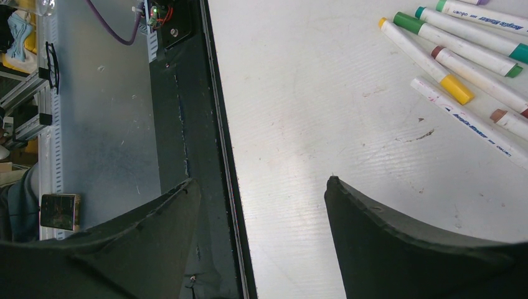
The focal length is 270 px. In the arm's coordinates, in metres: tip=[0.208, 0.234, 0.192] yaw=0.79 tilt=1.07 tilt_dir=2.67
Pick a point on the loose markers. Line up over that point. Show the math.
Loose markers: at (464, 50)
Where the gripper would land: (341, 182)
Error right in the image ≈ 0.121 m
Error up in the image ≈ 0.122 m
Image right, in the arm's axes = (cos(yaw), sin(yaw)) = (cos(0.79), sin(0.79)) = (0.704, 0.710)
Image up, in the arm's axes = (-sin(yaw), cos(yaw)) = (-0.710, 0.704)
Move = error right × image right + error up × image up = 0.121 × (0.704, 0.710) + 0.122 × (-0.710, 0.704) = (-0.001, 0.172) m
Goal = tip + move = (0.208, 0.234) + (-0.001, 0.172) = (0.207, 0.406) m
Distance to move = √((-0.001)² + 0.172²) = 0.172 m
Lined up to begin with (within 0.02 m)? 0.172 ≥ 0.02, so no
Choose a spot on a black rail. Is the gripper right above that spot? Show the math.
Black rail: at (187, 124)
Where the gripper would land: (341, 182)
Error right in the image ≈ -0.244 m
Error up in the image ≈ 0.092 m
Image right, in the arm's axes = (cos(yaw), sin(yaw)) = (cos(0.79), sin(0.79)) = (0.704, 0.710)
Image up, in the arm's axes = (-sin(yaw), cos(yaw)) = (-0.710, 0.704)
Move = error right × image right + error up × image up = -0.244 × (0.704, 0.710) + 0.092 × (-0.710, 0.704) = (-0.237, -0.108) m
Goal = tip + move = (0.208, 0.234) + (-0.237, -0.108) = (-0.029, 0.126) m
Distance to move = √((-0.237)² + (-0.108)²) = 0.260 m
Lined up (within 0.02 m)? 0.260 ≥ 0.02, so no
